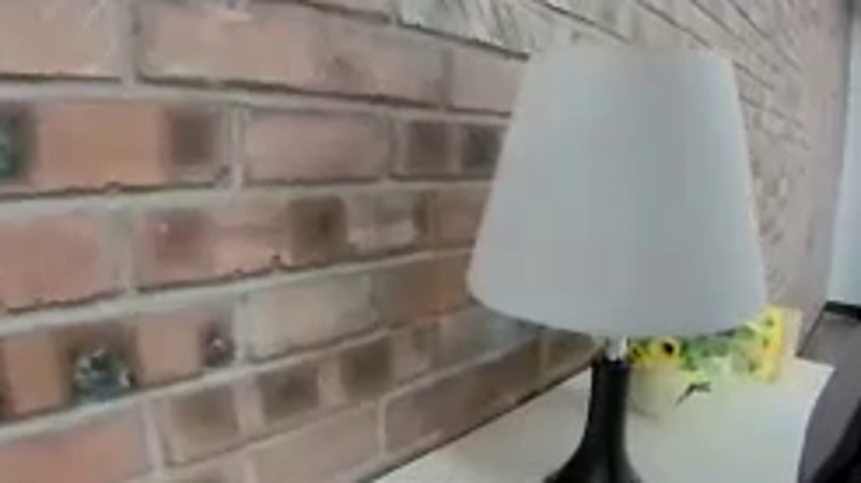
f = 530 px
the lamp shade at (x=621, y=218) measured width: 15.8 cm
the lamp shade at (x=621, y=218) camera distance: 28.6 cm
